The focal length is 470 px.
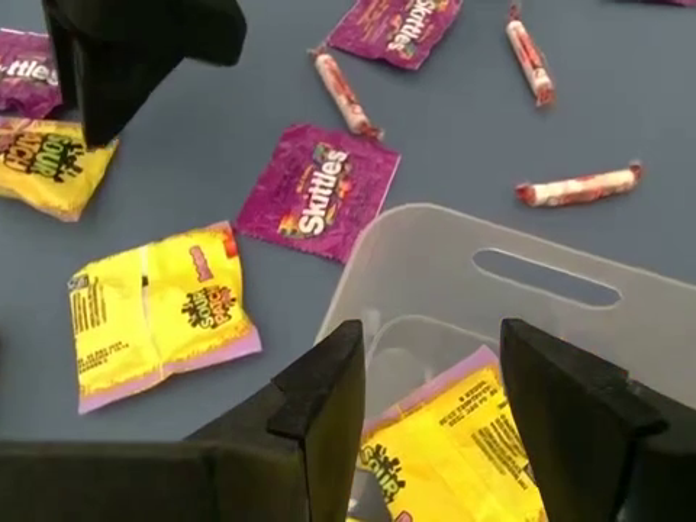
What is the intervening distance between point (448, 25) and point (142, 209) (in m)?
0.236

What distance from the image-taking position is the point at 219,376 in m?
0.224

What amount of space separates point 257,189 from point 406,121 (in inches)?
4.03

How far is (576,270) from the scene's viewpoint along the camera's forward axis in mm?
163

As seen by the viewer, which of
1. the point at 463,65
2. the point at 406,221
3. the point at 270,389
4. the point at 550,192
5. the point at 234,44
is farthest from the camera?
the point at 463,65

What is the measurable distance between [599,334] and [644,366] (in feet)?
0.076

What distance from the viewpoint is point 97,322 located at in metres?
0.229

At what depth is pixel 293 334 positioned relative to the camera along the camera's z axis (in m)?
0.233

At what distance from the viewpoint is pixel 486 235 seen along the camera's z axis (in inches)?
6.62

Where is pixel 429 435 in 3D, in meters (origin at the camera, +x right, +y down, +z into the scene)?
(0.031, 0.065, 0.173)

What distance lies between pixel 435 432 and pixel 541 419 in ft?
0.324

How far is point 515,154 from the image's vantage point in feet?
0.918

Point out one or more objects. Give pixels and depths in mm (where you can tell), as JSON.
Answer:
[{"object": "magenta packet", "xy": [318, 189], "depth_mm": 268}, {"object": "clear bin", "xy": [615, 313]}, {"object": "yellow packet", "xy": [448, 457], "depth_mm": 170}]

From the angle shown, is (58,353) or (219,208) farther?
(219,208)

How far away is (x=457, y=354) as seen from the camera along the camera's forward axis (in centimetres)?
22.4

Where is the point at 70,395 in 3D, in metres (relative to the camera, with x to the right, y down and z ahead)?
(-0.126, 0.061, 0.223)

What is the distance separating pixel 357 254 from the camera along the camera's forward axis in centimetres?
15.8

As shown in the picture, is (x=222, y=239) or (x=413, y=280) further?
(x=222, y=239)
